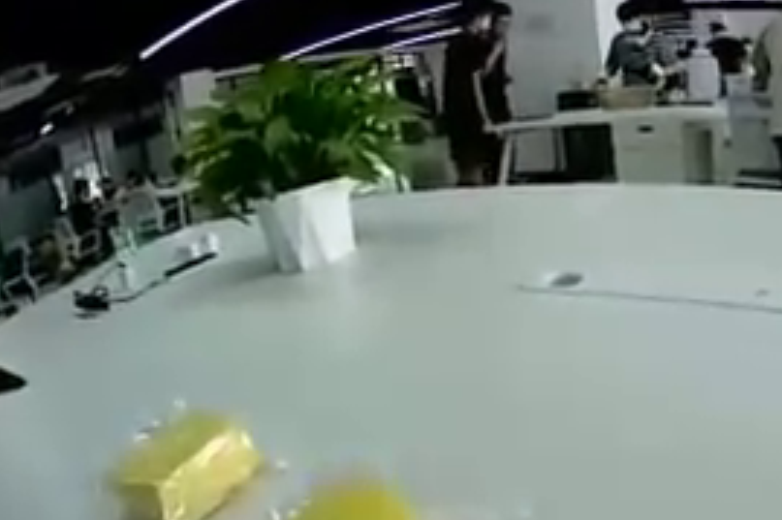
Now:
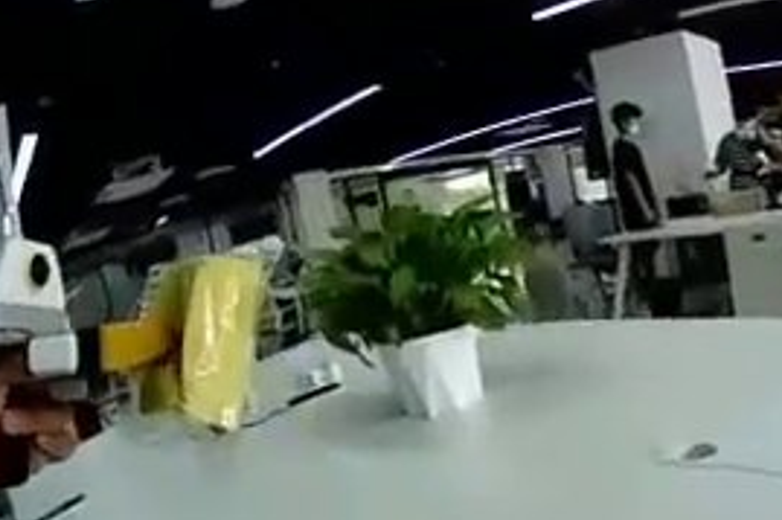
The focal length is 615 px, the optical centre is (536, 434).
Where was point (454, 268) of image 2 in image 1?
[331, 121]
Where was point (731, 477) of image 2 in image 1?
[598, 302]
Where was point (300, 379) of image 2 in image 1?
[178, 251]
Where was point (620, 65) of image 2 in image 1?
out of view
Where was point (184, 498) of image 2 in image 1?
[62, 366]
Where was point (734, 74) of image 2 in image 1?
out of view
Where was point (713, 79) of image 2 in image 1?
out of view
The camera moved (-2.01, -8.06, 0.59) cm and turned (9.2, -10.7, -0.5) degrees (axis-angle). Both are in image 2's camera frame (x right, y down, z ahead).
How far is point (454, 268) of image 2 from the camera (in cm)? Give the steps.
In image 1: (331, 121)
Lens distortion: too large to triangulate
Depth ≈ 85.1 cm
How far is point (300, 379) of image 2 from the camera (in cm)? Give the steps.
In image 1: (178, 251)
Lens distortion: too large to triangulate
Depth ≈ 141.9 cm
